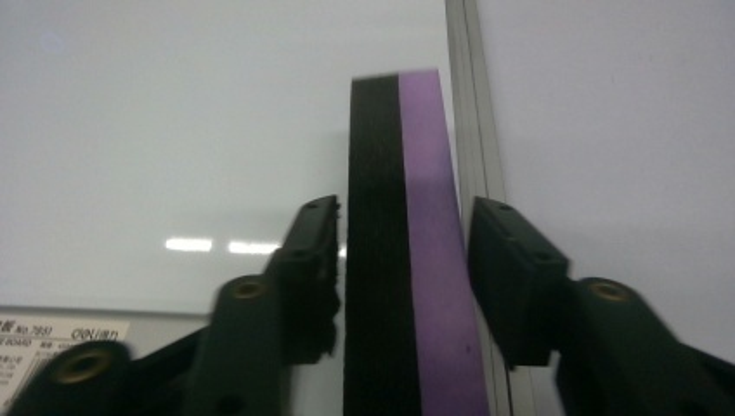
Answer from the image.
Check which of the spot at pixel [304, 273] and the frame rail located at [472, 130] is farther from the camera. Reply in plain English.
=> The frame rail located at [472, 130] is deeper.
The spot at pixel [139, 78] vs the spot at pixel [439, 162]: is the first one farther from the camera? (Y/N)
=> Y
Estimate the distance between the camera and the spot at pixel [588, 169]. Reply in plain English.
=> Approximately 16.3 cm.
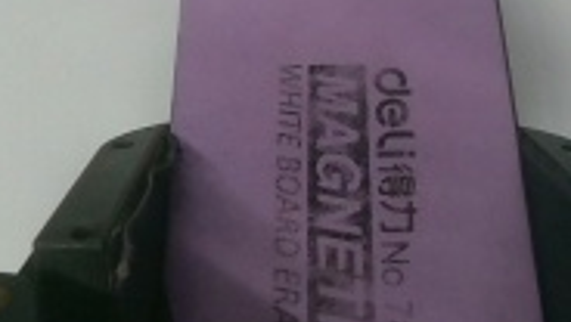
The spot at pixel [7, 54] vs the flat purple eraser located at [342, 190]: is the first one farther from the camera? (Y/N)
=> Y
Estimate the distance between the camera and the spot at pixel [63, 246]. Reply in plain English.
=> Approximately 6.7 cm.
